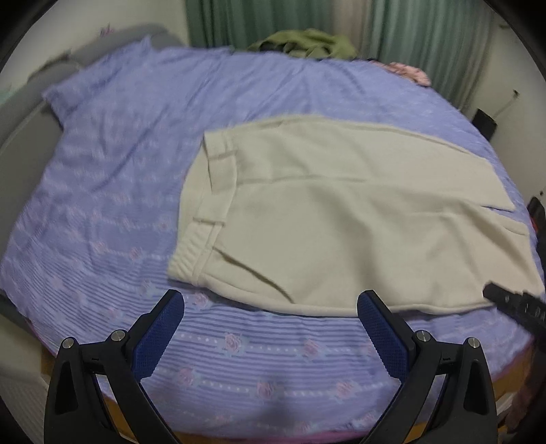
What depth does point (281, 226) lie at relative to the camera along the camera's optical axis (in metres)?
0.272

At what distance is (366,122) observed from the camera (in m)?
0.406

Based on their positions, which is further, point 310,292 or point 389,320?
point 310,292

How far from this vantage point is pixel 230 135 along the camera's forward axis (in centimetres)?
36.8

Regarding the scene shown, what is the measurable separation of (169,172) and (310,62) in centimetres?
86.1

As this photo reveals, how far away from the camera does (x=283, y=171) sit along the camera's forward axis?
31.7 centimetres

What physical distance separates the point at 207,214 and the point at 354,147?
288 mm

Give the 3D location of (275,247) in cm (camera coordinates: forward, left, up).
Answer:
(25.6, -0.7, -2.0)

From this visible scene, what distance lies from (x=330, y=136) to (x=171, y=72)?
0.590m

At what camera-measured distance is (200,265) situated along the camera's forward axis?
0.231 m

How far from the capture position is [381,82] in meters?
0.637

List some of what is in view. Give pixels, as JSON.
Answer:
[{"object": "olive garment", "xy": [307, 43]}]

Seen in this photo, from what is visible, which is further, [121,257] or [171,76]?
[171,76]

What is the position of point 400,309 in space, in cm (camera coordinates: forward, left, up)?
(20.8, -16.1, -9.7)

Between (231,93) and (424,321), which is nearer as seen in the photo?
(424,321)

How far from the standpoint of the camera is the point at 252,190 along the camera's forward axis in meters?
0.300

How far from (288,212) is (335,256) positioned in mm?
87

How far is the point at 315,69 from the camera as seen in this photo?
2.051 feet
